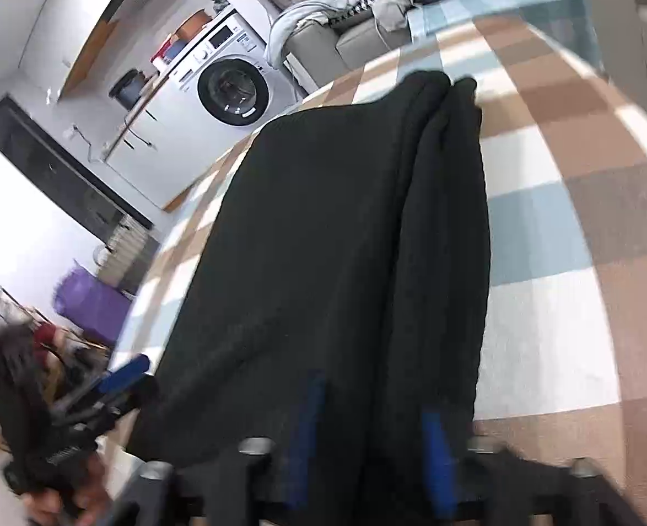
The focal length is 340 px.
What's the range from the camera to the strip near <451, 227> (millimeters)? Approx. 153mm.
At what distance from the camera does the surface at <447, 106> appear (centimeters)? Approx. 21.2cm.
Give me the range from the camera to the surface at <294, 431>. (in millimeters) Approx. 84mm.
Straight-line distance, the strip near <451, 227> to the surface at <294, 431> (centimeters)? Approx. 11.6cm.
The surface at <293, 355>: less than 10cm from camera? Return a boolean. False
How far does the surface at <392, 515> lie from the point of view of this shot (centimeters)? Approx. 9.5cm.
